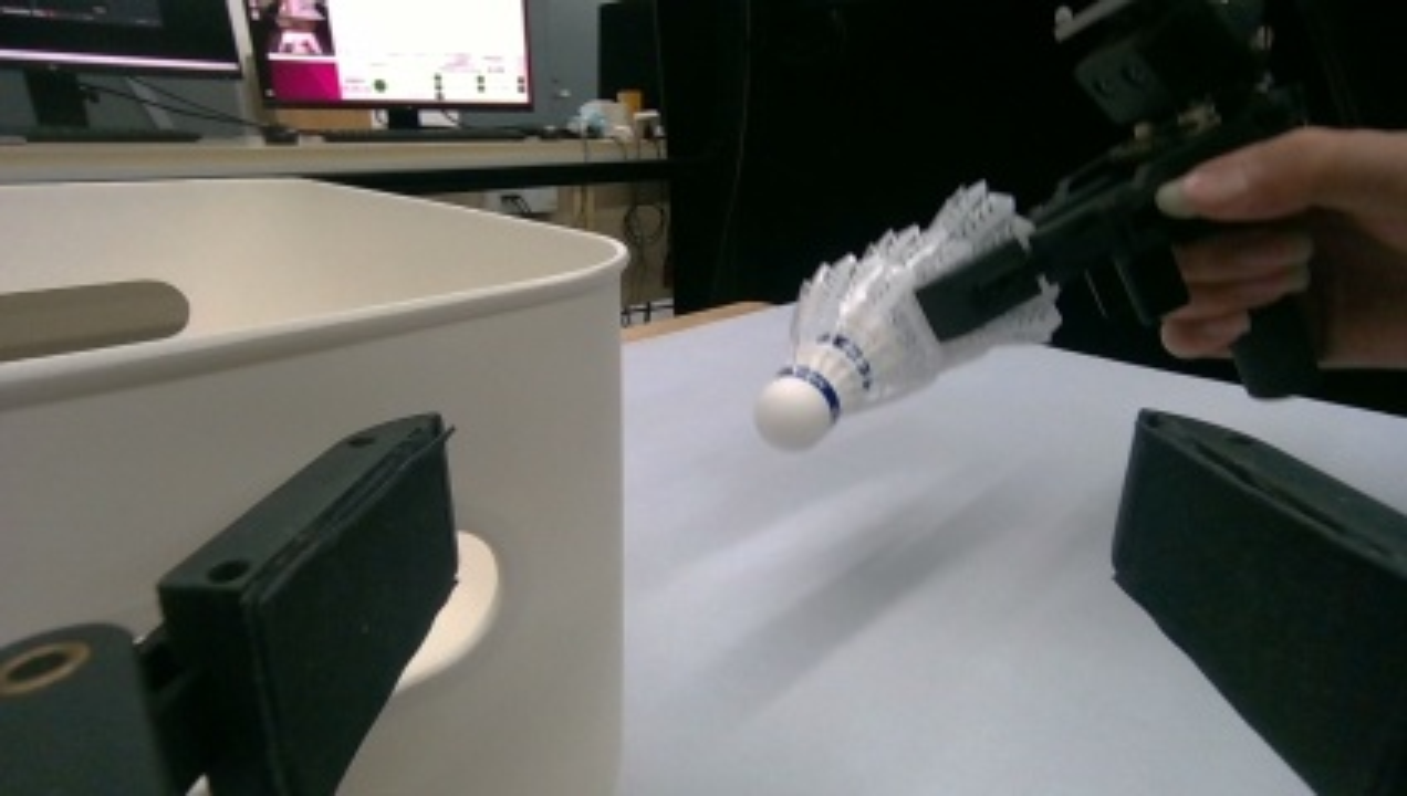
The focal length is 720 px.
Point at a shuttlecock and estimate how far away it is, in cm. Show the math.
Location: (867, 349)
Edge pixels: (861, 256), (920, 386)
Apparent size = √((920 − 861)² + (386 − 256)²) = 143 px
Real size ≈ 5.4 cm
Depth = focal length × real size / apparent size = 720 × 5.4 / 143 = 27.2 cm
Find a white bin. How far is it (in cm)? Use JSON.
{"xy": [472, 310], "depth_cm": 10.6}
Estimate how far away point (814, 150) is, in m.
1.447
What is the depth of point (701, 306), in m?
1.676
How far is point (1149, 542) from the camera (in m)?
0.085
